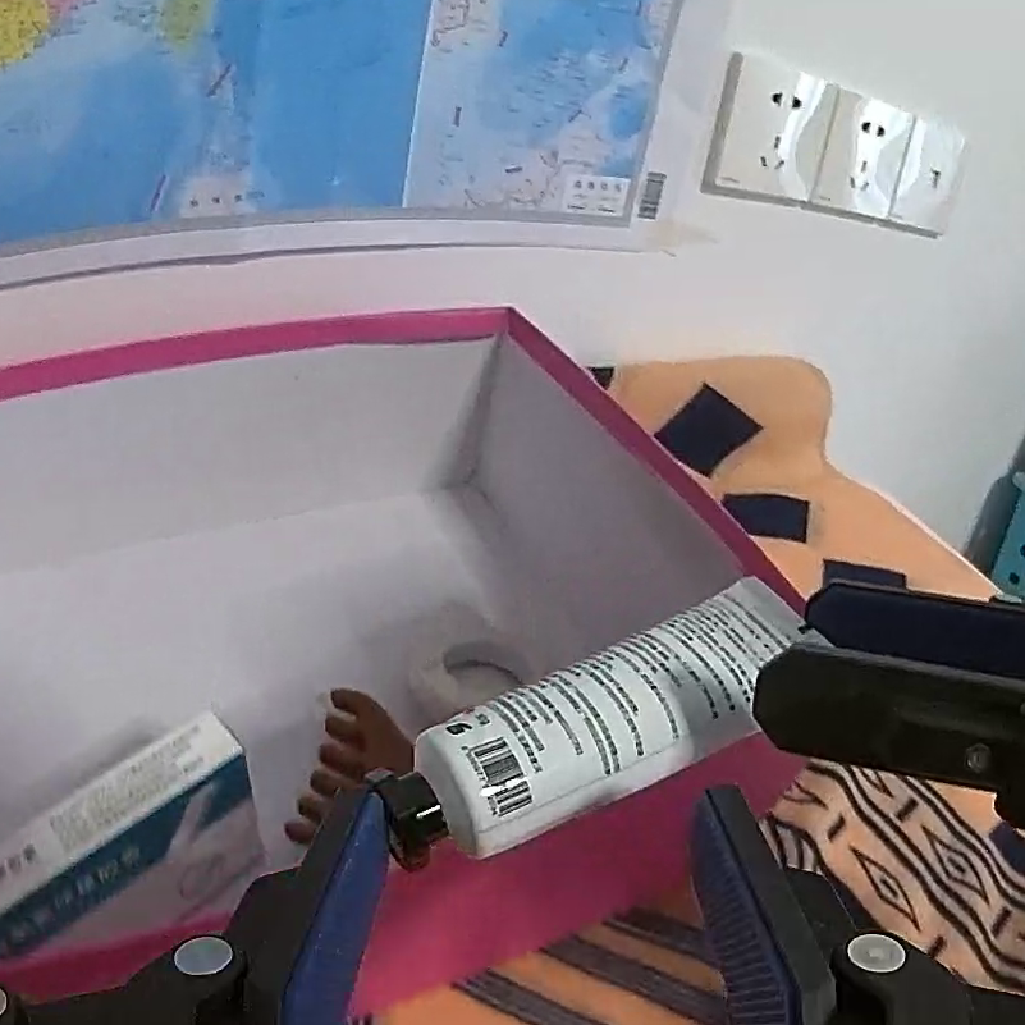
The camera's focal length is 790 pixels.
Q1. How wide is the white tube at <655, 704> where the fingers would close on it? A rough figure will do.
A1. 1 inch

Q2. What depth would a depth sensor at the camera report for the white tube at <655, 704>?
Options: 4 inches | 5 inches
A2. 5 inches

